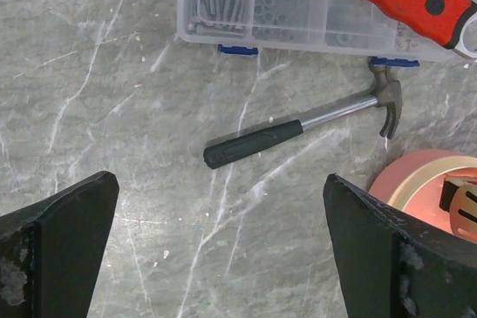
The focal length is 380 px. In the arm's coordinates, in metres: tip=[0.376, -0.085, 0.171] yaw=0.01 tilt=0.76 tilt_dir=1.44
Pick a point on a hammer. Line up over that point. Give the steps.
Hammer: at (226, 152)
Where the gripper would land: (202, 131)
Gap right in the picture ≈ 0.019 m
Gap up in the picture ≈ -0.016 m
Picture right, in the arm's axes = (cos(yaw), sin(yaw)) = (cos(0.01), sin(0.01)) = (1.000, 0.010)
Picture up, in the arm's axes = (-sin(yaw), cos(yaw)) = (-0.010, 1.000)
Move = gap right × picture right + gap up × picture up = 0.019 × (1.000, 0.010) + (-0.016) × (-0.010, 1.000) = (0.019, -0.016) m
New position = tip + move = (0.376, -0.085) + (0.019, -0.016) = (0.395, -0.101) m
Distance to move = √(0.019² + (-0.016)²) = 0.025 m
Already lined up (within 0.02 m)? 0.025 ≥ 0.02, so no
